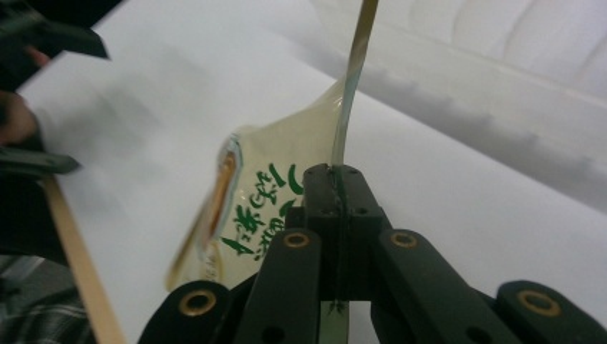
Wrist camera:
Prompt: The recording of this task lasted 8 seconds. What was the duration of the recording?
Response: 8 seconds

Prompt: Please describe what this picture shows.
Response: A black gripper holds a cream-coloured packet with green writing over a white surface, with another black gripper at the left and a translucent ribbed object at the upper right.

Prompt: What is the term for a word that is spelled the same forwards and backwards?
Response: A palindrome

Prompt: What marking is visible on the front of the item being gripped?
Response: Green brush-style characters

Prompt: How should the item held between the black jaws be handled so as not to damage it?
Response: Grip it gently, without crushing or tearing it.

Prompt: What distance is the point seen at 503,73 from the camera at, in cm? Just the number.
Response: 14.4

